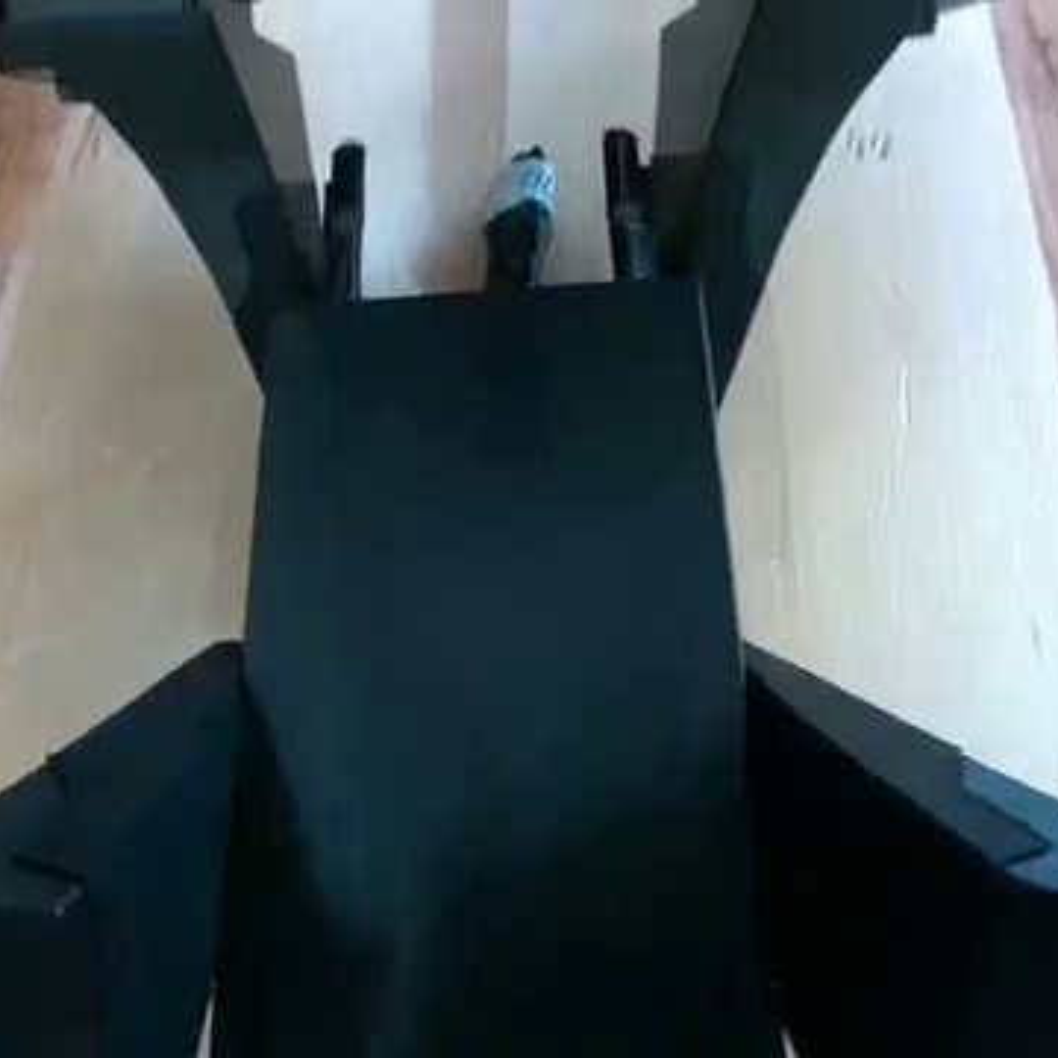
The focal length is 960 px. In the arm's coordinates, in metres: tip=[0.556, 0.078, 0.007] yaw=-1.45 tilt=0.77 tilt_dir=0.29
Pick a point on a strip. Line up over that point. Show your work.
Strip: at (504, 677)
Going straight down, the gripper lands at: (508, 693)
Error right in the image ≈ 0.001 m
Error up in the image ≈ -0.003 m
Image right, in the arm's axes = (cos(yaw), sin(yaw)) = (cos(-1.45), sin(-1.45)) = (0.121, -0.993)
Image up, in the arm's axes = (-sin(yaw), cos(yaw)) = (0.993, 0.121)
Move = error right × image right + error up × image up = 0.001 × (0.121, -0.993) + (-0.003) × (0.993, 0.121) = (-0.003, -0.001) m
Target = tip + move = (0.556, 0.078) + (-0.003, -0.001) = (0.553, 0.077) m
Length of the move = √((-0.003)² + (-0.001)²) = 0.003 m
Lined up before moving (within 0.02 m)? 0.003 < 0.02, so yes
